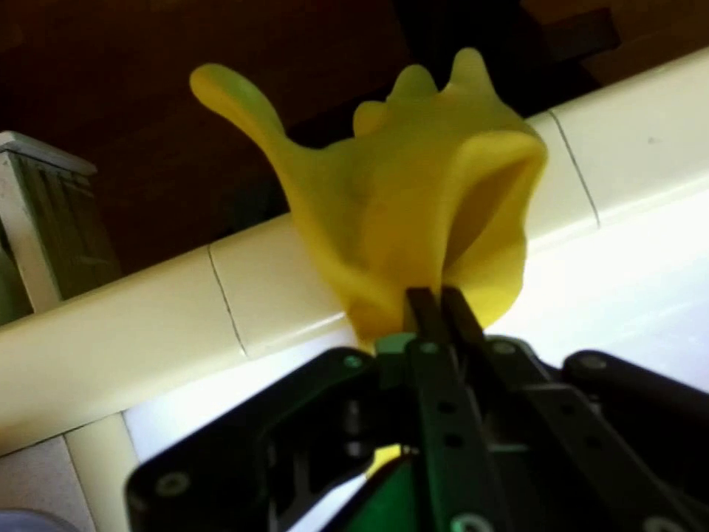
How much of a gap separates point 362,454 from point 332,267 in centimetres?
6.6

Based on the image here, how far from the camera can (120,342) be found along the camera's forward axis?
9.15 inches

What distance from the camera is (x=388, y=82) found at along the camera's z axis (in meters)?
1.113

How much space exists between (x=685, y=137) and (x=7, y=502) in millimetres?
330

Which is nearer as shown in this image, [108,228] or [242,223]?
[242,223]

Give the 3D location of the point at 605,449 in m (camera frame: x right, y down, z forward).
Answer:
(0.040, 0.029, 0.088)

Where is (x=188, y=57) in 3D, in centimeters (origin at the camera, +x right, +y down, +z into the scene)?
(-35.1, -44.2, 113.5)

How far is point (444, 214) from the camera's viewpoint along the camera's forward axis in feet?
0.561

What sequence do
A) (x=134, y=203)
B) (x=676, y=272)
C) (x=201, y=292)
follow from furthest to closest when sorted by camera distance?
1. (x=134, y=203)
2. (x=676, y=272)
3. (x=201, y=292)

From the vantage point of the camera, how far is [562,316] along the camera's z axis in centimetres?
39.7

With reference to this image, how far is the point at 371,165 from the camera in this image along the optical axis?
0.188 m

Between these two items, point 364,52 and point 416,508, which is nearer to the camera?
point 416,508

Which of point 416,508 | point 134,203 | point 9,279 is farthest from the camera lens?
point 134,203

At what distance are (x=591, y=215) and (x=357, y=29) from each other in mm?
1017

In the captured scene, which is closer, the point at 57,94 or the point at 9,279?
the point at 9,279

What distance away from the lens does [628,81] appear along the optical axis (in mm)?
226

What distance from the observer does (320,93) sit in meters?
1.116

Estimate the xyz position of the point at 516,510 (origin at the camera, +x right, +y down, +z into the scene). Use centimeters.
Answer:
(2.4, 3.7, 8.3)

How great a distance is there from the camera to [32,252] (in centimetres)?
35.3

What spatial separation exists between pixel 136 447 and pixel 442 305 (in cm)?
18.5

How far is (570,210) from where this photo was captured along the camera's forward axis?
22.1 centimetres

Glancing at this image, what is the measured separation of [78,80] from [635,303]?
1181 millimetres

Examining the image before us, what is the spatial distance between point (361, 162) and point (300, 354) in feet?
0.321
